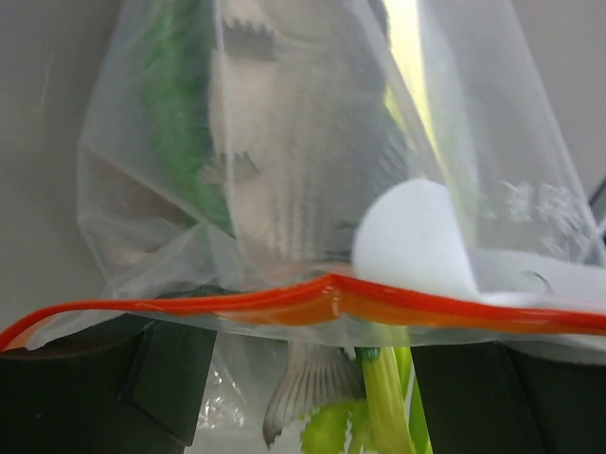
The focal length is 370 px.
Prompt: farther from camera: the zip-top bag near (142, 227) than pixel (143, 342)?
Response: Yes.

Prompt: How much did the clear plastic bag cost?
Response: Can't tell from the photo

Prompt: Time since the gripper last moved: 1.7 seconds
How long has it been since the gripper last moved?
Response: It has been 1.7 seconds since the gripper last moved.

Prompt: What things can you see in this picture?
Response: A clear zip-top bag, a fish, green vegetables and black gripper jaws

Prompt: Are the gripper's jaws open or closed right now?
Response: Open

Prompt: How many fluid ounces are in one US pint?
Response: 16 fluid ounces

